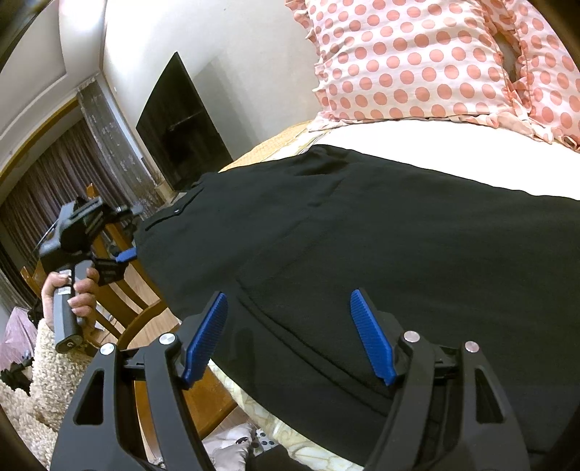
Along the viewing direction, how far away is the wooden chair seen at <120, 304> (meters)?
Roughly 0.529m.
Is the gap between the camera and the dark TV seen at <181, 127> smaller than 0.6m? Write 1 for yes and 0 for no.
0
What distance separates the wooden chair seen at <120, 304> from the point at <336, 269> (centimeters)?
They're about 70.8cm apart.
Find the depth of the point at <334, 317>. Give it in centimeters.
Close to 12.2cm.
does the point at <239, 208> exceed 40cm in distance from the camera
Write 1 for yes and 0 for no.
0
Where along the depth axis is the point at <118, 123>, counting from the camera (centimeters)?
I'd say 207.9cm.
